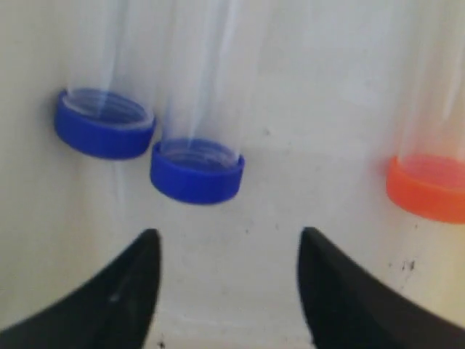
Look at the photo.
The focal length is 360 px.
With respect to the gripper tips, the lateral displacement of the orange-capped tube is seven centimetres right.
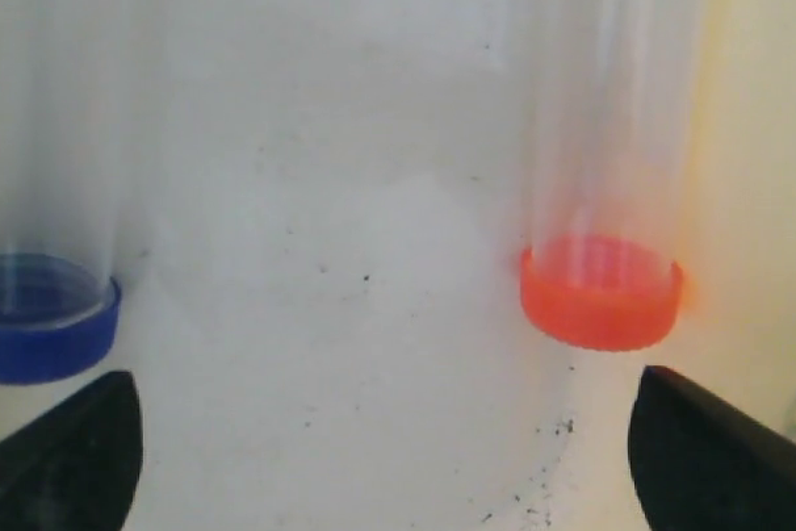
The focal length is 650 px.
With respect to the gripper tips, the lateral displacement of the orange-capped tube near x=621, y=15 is five centimetres right.
